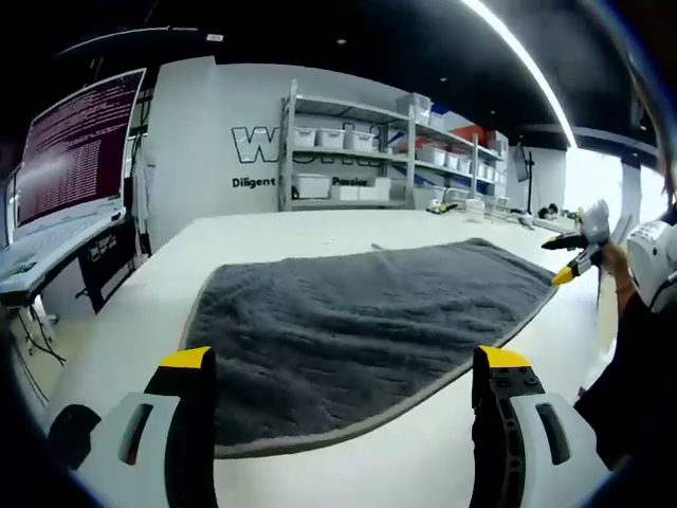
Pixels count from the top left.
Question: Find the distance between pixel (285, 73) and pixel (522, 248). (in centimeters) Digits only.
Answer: 314.4

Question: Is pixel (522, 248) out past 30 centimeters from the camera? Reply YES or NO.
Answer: YES

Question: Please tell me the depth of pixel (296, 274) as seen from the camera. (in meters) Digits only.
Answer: 0.352

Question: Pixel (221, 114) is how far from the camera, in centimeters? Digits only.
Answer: 200.7

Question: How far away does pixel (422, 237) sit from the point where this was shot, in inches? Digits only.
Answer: 26.3

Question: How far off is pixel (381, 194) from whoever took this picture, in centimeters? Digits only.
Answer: 280.2

